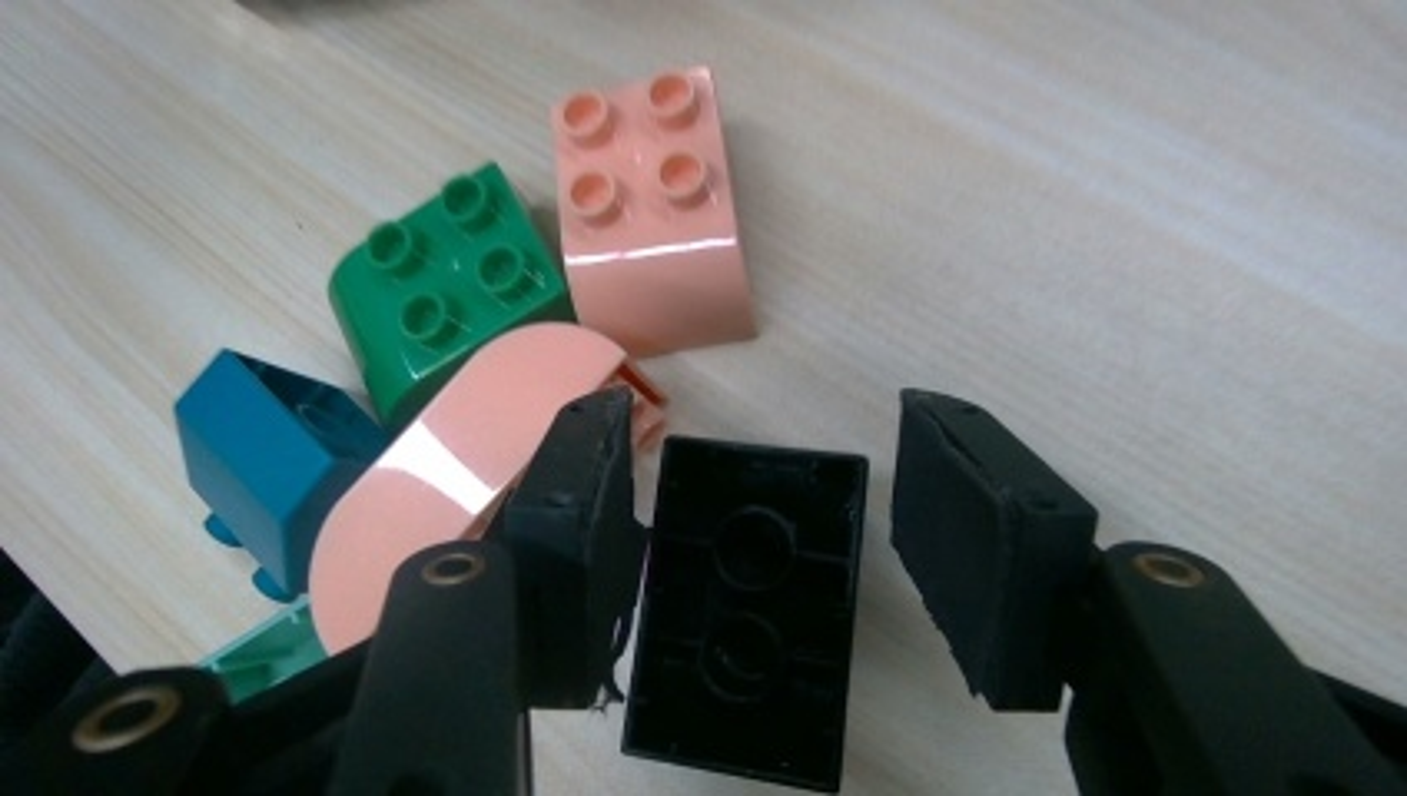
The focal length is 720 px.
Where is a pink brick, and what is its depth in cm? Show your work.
Pixel: (658, 273)
Opposite edges: (624, 86), (670, 348)
Size in the image = √((670 - 624)² + (348 - 86)²) = 266 px
Actual size ≈ 4.9 cm
Distance from the camera = focal length × actual size / size in the image = 720 × 4.9 / 266 = 13.3 cm
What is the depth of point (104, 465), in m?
0.16
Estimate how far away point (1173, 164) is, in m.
0.13
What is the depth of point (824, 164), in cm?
14.6
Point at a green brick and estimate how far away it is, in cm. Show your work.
Pixel: (452, 273)
Opposite edges: (354, 349), (536, 235)
Size in the image = √((536 - 354)² + (349 - 235)²) = 215 px
Actual size ≈ 4.2 cm
Distance from the camera = focal length × actual size / size in the image = 720 × 4.2 / 215 = 14.1 cm
